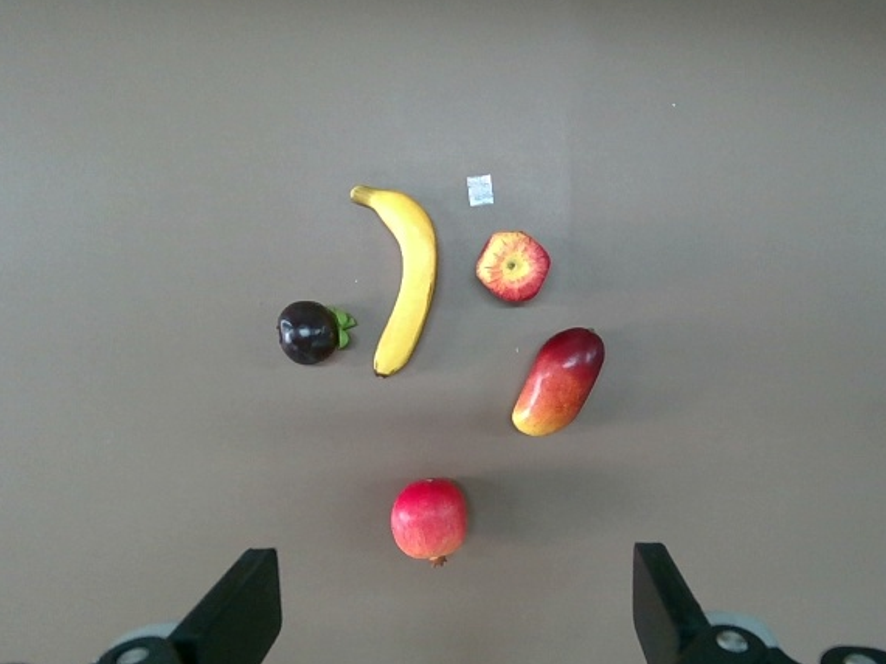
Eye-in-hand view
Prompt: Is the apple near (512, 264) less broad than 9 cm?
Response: yes

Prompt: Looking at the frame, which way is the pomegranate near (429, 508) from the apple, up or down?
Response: down

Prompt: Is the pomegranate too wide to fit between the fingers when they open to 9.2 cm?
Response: no

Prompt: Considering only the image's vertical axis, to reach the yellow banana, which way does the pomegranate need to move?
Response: up

